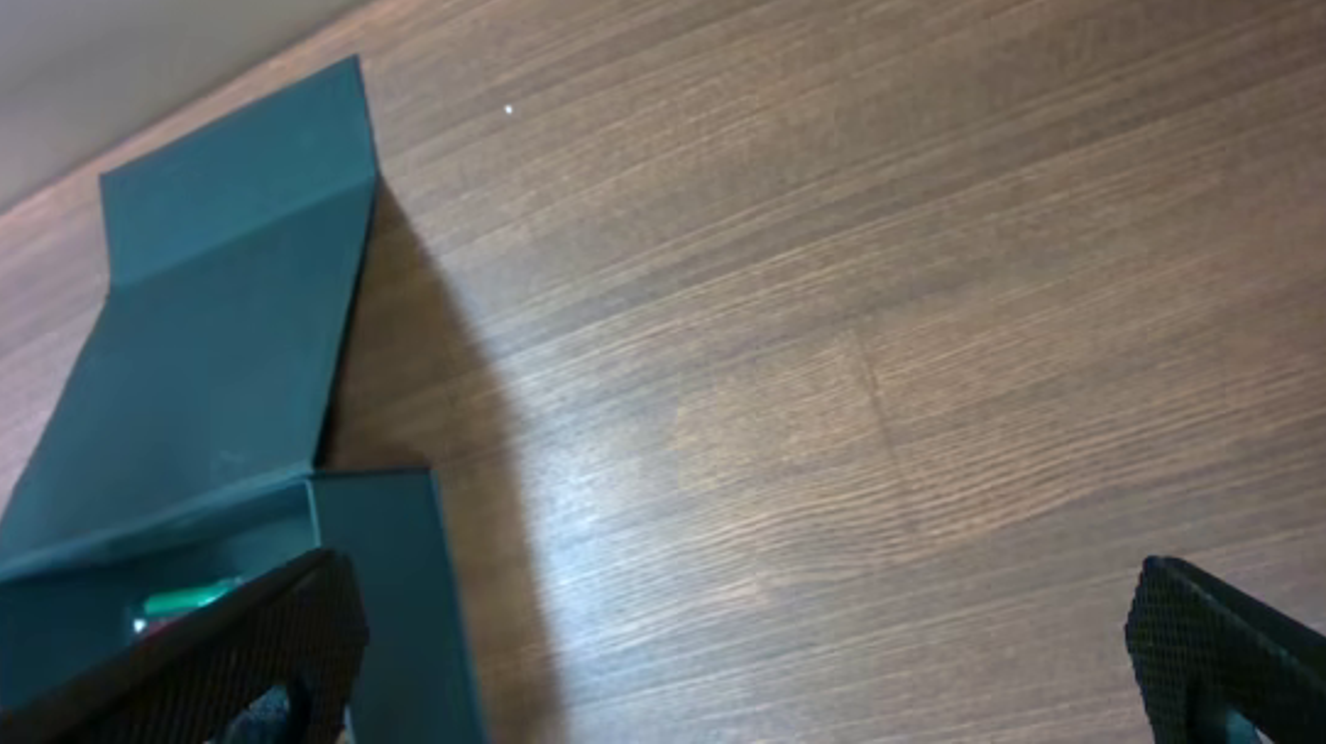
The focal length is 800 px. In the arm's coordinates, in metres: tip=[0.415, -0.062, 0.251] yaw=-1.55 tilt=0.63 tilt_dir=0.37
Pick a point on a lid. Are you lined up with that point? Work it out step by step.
Lid: at (187, 417)
Spot straight below the gripper: (893, 475)
Error right in the picture ≈ -0.334 m
Error up in the picture ≈ 0.021 m
Picture right, in the arm's axes = (cos(yaw), sin(yaw)) = (cos(-1.55), sin(-1.55)) = (0.021, -1.000)
Picture up, in the arm's axes = (-sin(yaw), cos(yaw)) = (1.000, 0.021)
Move = error right × picture right + error up × picture up = -0.334 × (0.021, -1.000) + 0.021 × (1.000, 0.021) = (0.014, 0.334) m
New position = tip + move = (0.415, -0.062) + (0.014, 0.334) = (0.429, 0.272) m
Length of the move = √(0.014² + 0.334²) = 0.334 m
Lined up (within 0.02 m)? 0.334 ≥ 0.02, so no
